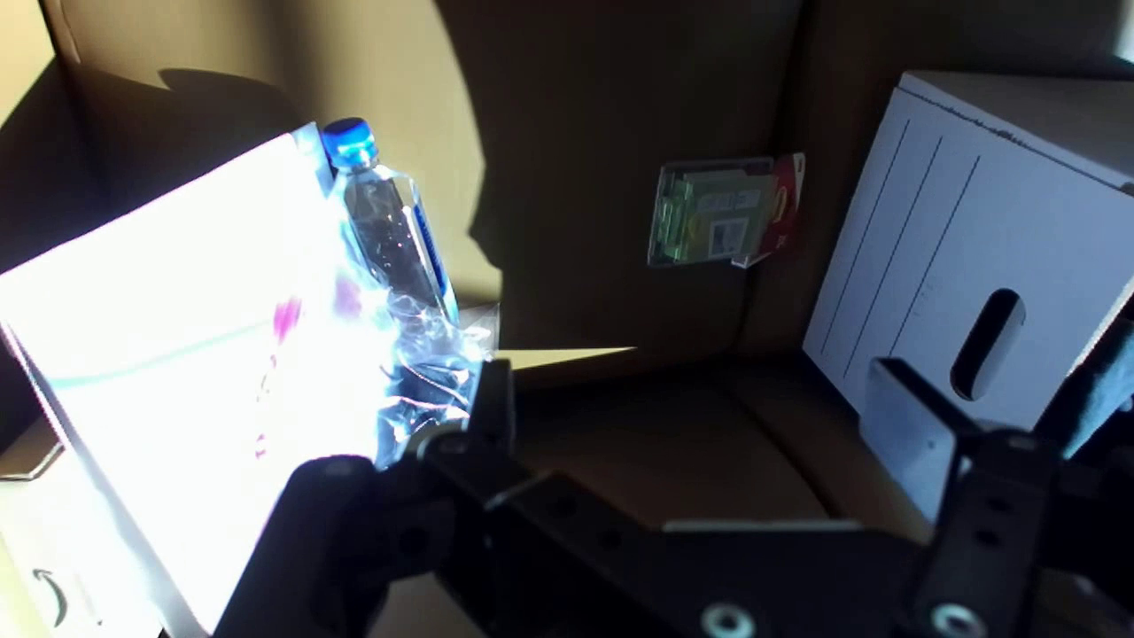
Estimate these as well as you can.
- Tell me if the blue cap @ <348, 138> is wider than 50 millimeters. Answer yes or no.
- No.
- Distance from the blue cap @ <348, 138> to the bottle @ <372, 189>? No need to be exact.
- ~35 millimeters.
